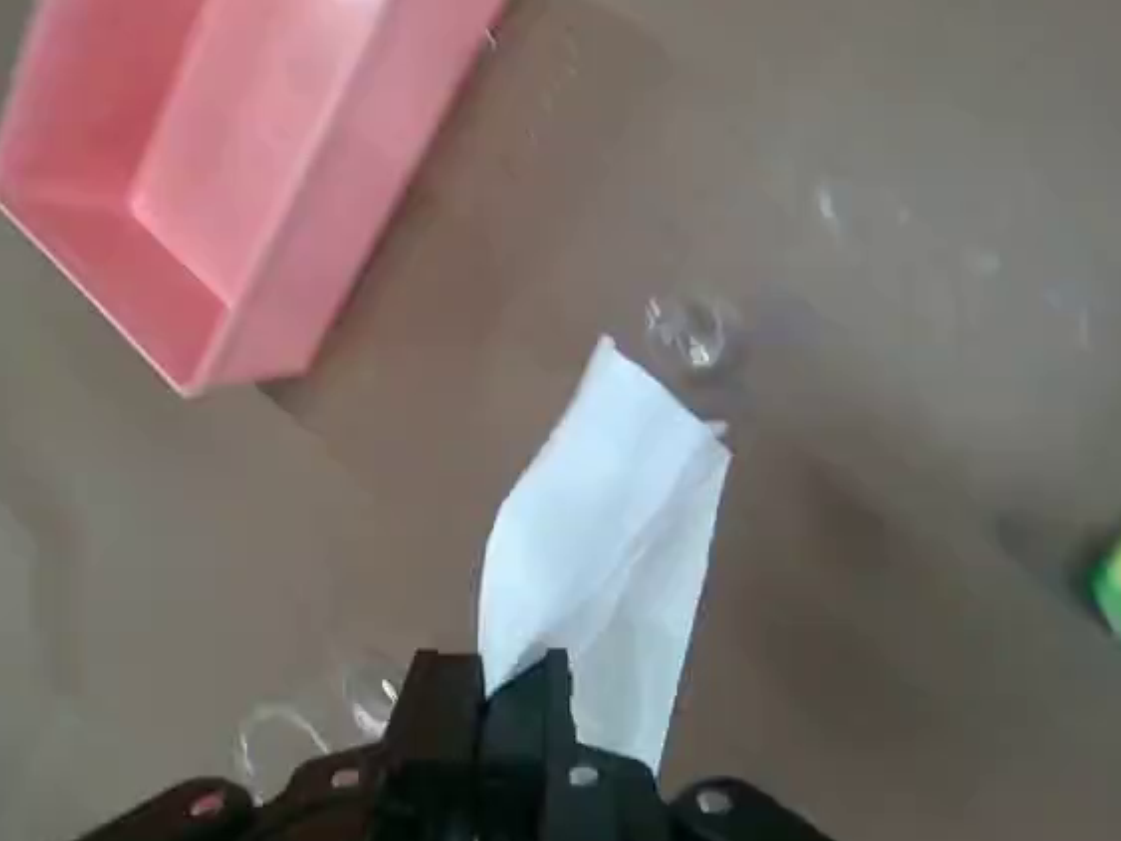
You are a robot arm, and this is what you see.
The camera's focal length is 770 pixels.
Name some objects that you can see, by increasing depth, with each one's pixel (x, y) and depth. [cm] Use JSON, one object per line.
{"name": "clear plastic piece", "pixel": [699, 337], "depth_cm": 42.8}
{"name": "clear plastic piece", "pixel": [351, 704], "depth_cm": 56.8}

